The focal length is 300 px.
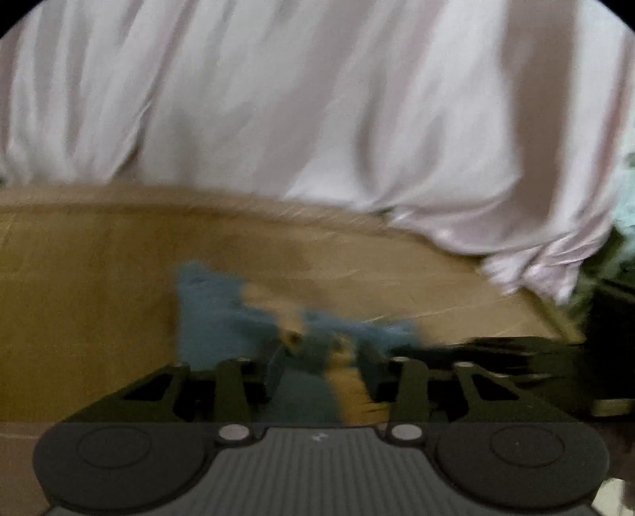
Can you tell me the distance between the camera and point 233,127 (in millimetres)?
299

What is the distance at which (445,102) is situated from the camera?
1.188 ft

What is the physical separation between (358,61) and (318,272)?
25.9 centimetres

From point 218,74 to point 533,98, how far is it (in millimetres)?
472

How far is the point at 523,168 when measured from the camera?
407mm

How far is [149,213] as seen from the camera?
27.2cm

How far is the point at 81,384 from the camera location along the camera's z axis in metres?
0.138

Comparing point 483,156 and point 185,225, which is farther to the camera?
point 483,156

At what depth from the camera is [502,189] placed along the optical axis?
0.444m

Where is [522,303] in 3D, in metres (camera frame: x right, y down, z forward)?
(0.481, 0.069, 0.585)

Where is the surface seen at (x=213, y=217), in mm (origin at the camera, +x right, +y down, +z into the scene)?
(-116, -63, 313)

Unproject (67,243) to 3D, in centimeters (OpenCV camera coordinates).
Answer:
(-22.7, -2.8, 19.8)

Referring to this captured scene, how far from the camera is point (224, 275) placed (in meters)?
0.258

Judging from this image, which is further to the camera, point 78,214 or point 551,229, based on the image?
point 551,229

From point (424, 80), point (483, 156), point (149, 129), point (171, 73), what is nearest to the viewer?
point (171, 73)

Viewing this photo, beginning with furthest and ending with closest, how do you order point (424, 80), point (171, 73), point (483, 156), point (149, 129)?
point (483, 156), point (424, 80), point (149, 129), point (171, 73)

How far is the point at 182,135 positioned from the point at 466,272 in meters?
0.526

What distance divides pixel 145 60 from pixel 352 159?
0.310 metres

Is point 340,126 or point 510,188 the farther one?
point 510,188

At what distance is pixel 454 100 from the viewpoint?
1.181 ft

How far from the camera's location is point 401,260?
1.411ft

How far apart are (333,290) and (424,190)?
0.261 metres

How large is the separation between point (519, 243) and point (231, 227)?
1.628 ft
